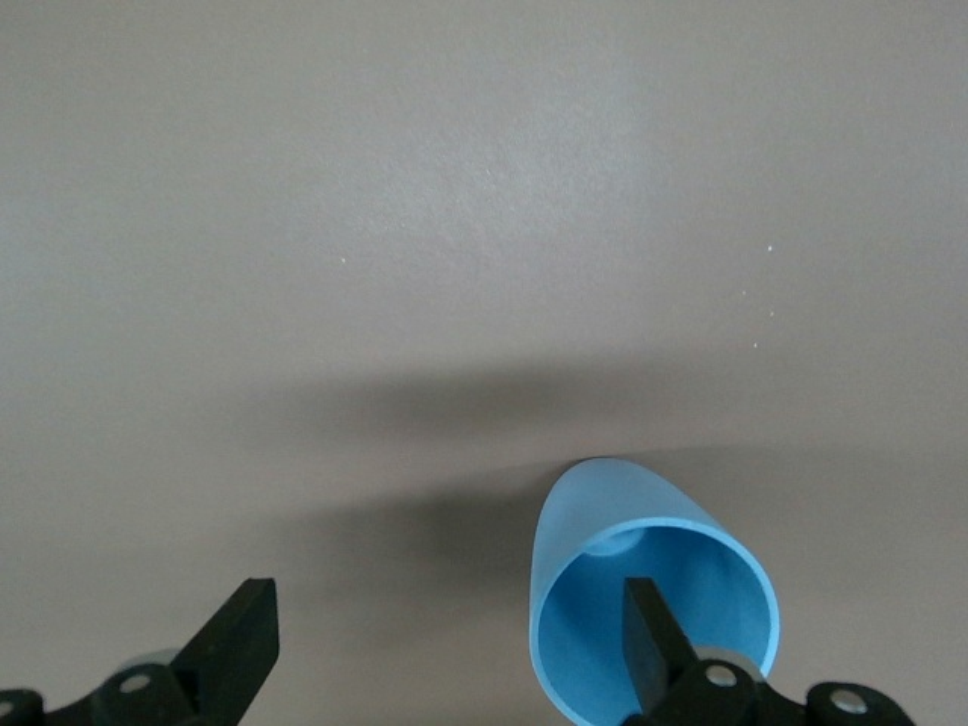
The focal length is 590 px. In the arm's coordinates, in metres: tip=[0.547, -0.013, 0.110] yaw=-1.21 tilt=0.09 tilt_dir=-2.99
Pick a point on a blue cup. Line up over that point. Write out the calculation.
Blue cup: pixel (616, 522)
Where the gripper would land: (470, 463)
Offset right in the image ~ 0.050 m
Offset up in the image ~ 0.011 m (as if seen from straight overhead; perspective puts the point's pixel below the landing spot)
Image right, in the arm's axes = (cos(yaw), sin(yaw)) = (cos(-1.21), sin(-1.21)) = (0.353, -0.936)
Image up, in the arm's axes = (-sin(yaw), cos(yaw)) = (0.936, 0.353)
Move = offset right * image right + offset up * image up = 0.050 * (0.353, -0.936) + 0.011 * (0.936, 0.353) = (0.028, -0.043) m
Target = tip + move = (0.547, -0.013) + (0.028, -0.043) = (0.575, -0.056) m
Distance to move = sqrt(0.028**2 + (-0.043)**2) = 0.051 m
Already lined up (within 0.02 m)? 0.051 >= 0.02, so no
